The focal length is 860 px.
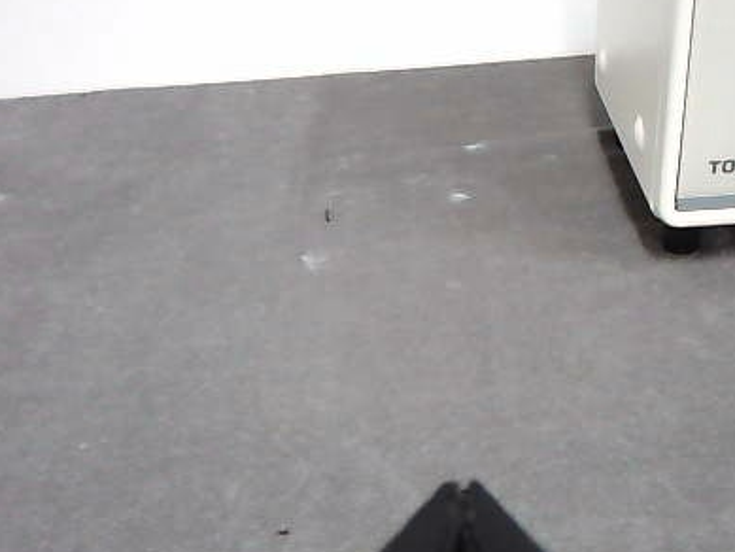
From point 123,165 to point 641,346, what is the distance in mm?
378

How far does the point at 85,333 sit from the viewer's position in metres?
0.407

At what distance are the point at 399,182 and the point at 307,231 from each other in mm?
75

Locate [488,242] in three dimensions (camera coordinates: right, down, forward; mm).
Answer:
(63, -17, 444)

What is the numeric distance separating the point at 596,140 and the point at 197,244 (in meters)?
0.257

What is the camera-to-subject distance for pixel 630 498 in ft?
0.903

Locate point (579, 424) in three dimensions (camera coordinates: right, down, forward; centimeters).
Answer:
(7.9, 5.5, 31.2)

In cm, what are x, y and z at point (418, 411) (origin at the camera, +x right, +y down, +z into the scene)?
(2.0, 5.2, 33.0)

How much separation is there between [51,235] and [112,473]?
22.2cm

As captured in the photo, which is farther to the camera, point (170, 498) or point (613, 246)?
point (613, 246)

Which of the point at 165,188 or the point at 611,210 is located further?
the point at 165,188

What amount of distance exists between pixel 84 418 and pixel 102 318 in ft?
0.250

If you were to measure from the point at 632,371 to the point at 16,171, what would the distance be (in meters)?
0.439

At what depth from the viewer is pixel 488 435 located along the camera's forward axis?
0.313m

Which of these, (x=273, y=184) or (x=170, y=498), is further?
(x=273, y=184)

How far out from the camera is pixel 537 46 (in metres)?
0.708

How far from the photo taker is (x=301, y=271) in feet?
1.439

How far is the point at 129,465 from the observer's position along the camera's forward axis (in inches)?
12.71

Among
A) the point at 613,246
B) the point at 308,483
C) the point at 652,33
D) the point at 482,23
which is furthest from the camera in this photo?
the point at 482,23

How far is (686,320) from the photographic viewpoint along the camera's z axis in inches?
14.23

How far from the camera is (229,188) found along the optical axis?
53.7 centimetres

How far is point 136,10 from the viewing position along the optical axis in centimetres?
70.9

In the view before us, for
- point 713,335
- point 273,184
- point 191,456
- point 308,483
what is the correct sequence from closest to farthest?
point 308,483 < point 191,456 < point 713,335 < point 273,184
